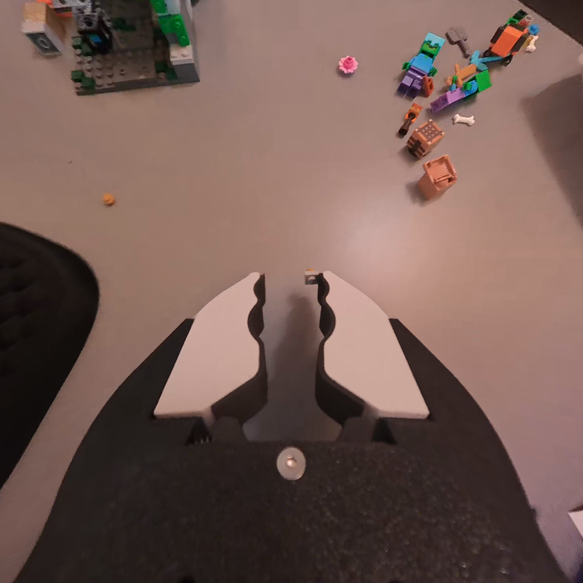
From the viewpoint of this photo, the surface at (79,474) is 5 cm away.
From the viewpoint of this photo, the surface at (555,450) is 15 cm away.
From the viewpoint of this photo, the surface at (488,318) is 17 cm away.
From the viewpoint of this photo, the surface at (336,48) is 20 cm away.
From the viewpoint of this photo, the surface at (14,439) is 14 cm away.
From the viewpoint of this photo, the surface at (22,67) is 20 cm away.
